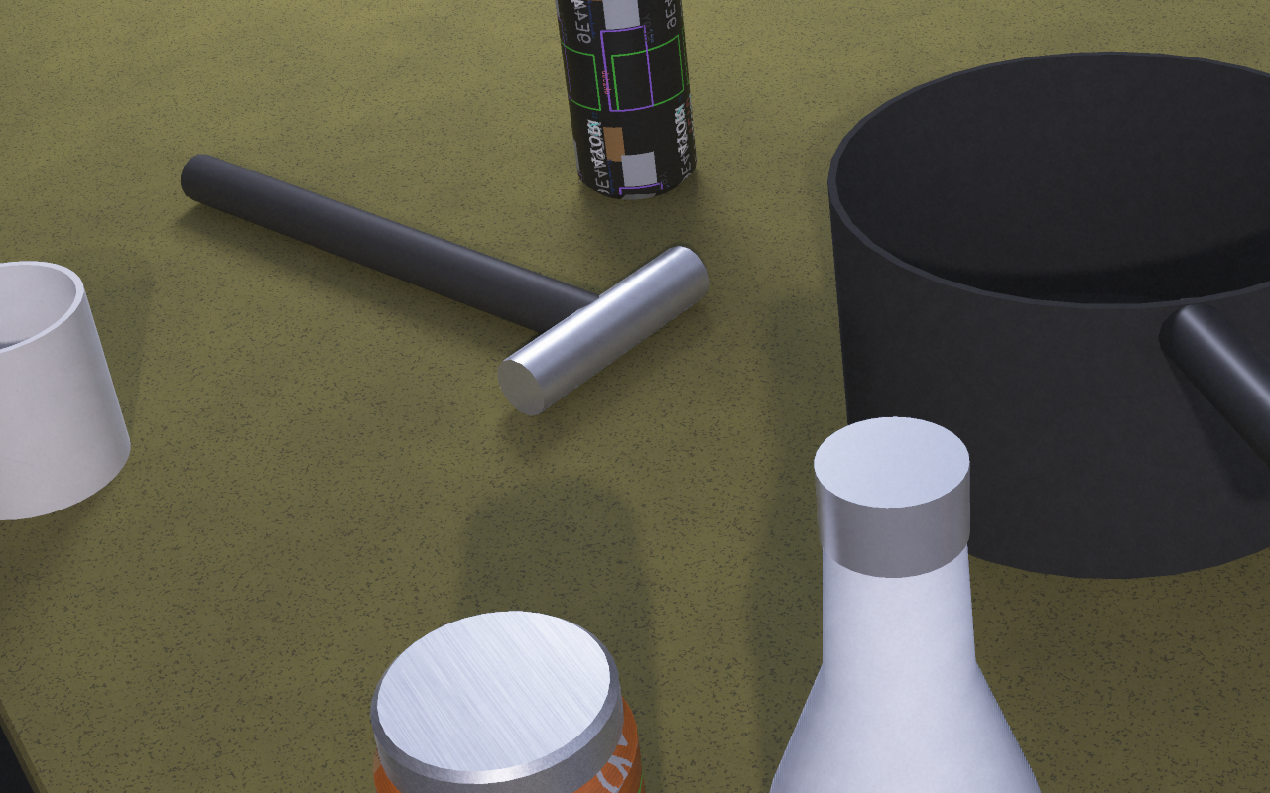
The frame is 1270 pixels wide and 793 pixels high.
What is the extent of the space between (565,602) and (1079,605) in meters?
0.184

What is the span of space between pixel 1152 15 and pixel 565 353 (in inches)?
18.30

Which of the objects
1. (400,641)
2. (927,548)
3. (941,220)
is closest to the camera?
(927,548)

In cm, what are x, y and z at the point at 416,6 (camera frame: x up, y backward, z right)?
(24.3, -121.6, -13.6)

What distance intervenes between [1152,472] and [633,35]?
365 mm

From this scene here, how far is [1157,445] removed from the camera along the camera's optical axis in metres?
0.661

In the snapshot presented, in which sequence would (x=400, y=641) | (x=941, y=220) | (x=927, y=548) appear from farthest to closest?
(x=941, y=220) > (x=400, y=641) > (x=927, y=548)

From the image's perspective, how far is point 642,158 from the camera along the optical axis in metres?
0.954

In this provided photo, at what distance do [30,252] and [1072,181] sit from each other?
521mm

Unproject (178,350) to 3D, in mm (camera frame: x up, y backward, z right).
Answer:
(21, -896, -210)

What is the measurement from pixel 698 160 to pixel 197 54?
1.191 feet

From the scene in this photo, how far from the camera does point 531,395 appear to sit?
81.3 centimetres

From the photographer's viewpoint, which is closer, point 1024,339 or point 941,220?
point 1024,339

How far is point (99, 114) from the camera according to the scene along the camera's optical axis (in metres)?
1.128

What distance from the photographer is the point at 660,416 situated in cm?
81.1

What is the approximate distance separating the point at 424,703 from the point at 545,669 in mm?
30

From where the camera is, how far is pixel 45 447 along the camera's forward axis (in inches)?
30.82

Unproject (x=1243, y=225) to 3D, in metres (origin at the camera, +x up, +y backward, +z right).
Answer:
(0.070, -0.796, 0.249)

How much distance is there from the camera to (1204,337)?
1.990 feet

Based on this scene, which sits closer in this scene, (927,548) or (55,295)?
(927,548)

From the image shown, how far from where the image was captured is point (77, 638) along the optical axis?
2.388 ft

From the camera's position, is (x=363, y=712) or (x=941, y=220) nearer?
(x=363, y=712)

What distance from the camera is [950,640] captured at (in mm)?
388
